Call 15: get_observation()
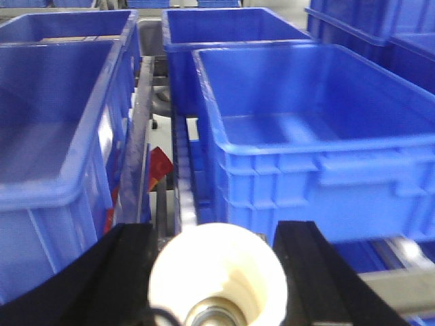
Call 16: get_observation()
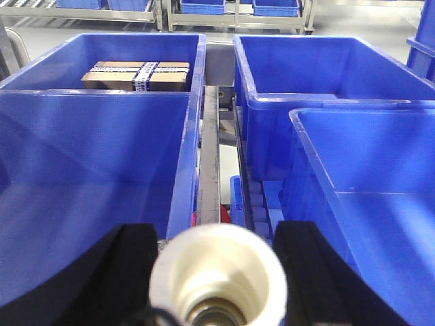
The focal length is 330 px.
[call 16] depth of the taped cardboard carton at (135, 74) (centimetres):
79
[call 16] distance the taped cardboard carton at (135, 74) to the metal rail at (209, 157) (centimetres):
31
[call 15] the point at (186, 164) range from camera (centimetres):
60
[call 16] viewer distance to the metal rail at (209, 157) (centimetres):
62
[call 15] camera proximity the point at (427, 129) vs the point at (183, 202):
point at (427, 129)
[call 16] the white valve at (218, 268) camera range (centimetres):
10
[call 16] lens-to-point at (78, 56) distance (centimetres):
81
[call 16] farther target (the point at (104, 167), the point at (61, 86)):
point at (61, 86)
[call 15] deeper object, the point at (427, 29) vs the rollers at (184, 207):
point at (427, 29)
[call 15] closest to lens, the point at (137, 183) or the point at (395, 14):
point at (137, 183)
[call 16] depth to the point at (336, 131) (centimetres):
51
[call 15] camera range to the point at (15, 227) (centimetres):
31
